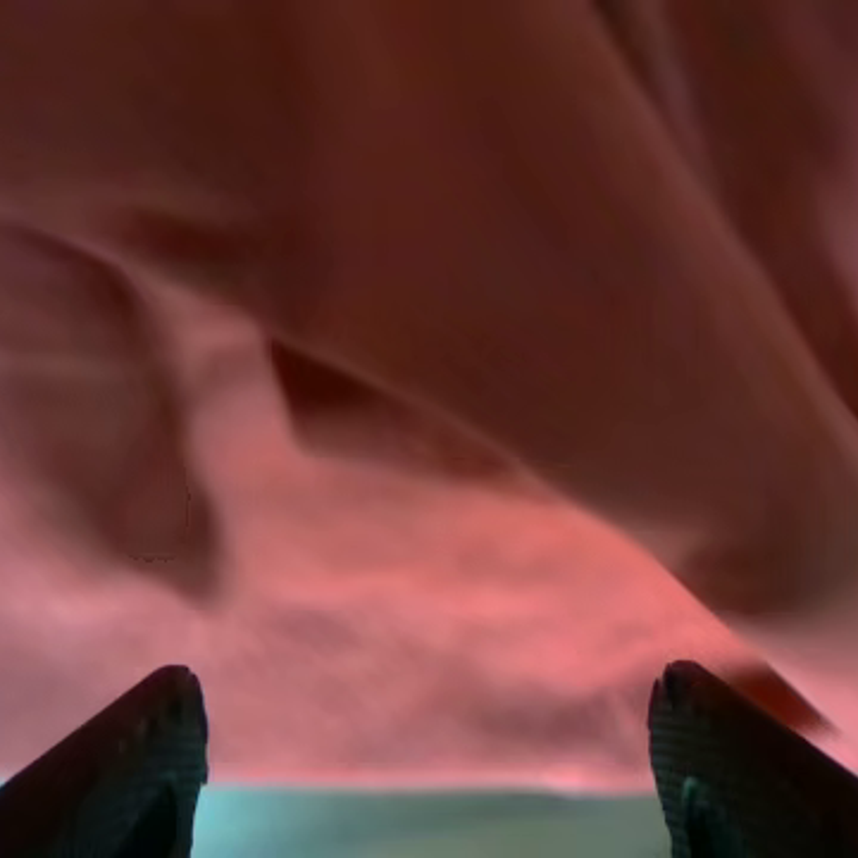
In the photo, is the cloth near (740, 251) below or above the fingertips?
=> above
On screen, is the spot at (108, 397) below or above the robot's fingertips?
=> above
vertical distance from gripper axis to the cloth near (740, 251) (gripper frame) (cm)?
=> up 5.0 centimetres
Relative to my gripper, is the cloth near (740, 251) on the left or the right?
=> right
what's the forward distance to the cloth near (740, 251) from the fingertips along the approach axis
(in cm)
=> approximately 2.6 centimetres
